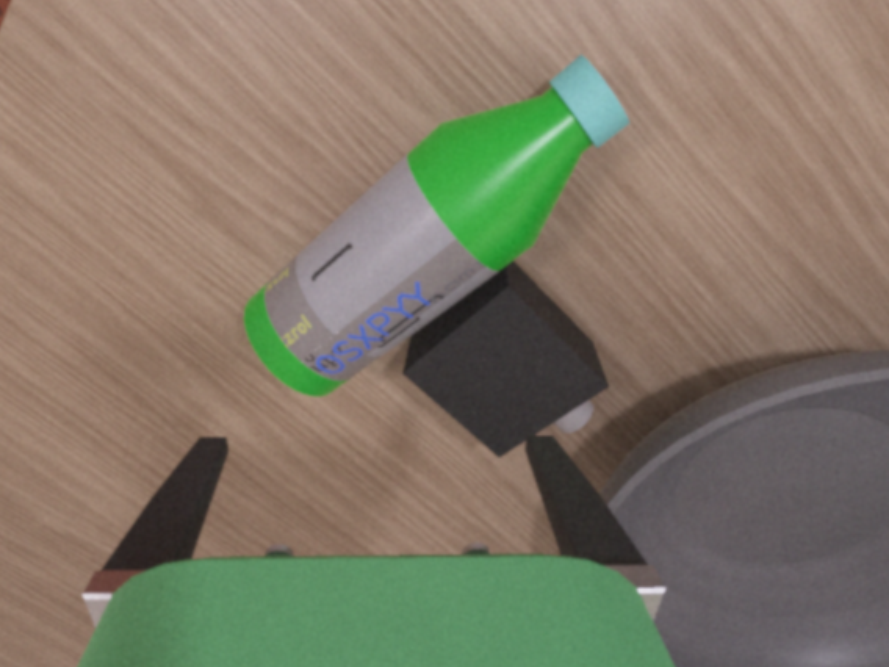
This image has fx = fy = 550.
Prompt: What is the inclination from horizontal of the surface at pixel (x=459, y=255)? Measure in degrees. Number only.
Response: 16

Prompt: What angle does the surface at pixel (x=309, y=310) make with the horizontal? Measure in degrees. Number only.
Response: 24

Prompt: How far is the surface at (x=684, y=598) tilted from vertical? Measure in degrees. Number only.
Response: 57

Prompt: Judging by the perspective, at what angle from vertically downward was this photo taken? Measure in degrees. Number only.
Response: 29

